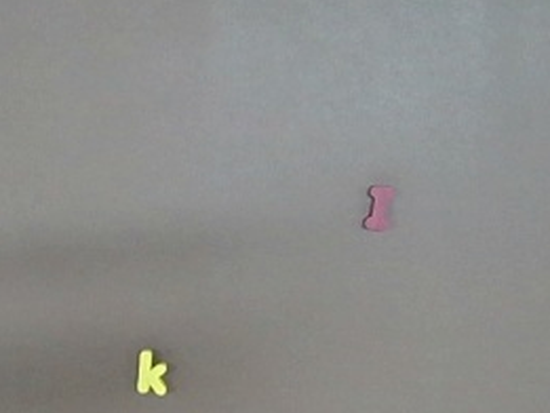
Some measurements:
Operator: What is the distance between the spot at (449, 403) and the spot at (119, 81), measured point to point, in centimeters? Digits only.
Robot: 34.9
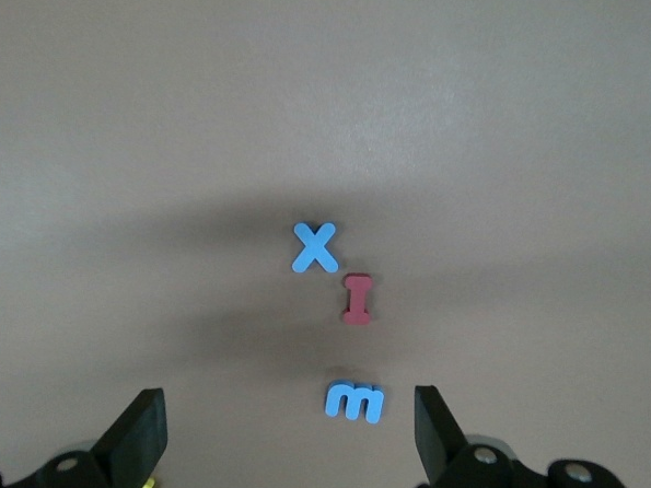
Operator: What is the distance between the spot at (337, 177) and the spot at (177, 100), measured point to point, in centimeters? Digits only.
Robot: 11.0
